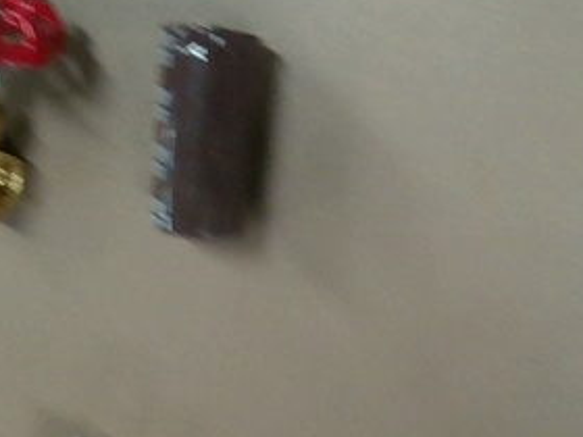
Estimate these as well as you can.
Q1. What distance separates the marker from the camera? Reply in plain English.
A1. I can't see the marker here.

Q2. Quick one: depth of point column 357, row 315? Reply in plain English.
A2. The range from the camera to point column 357, row 315 is 26.5 cm.

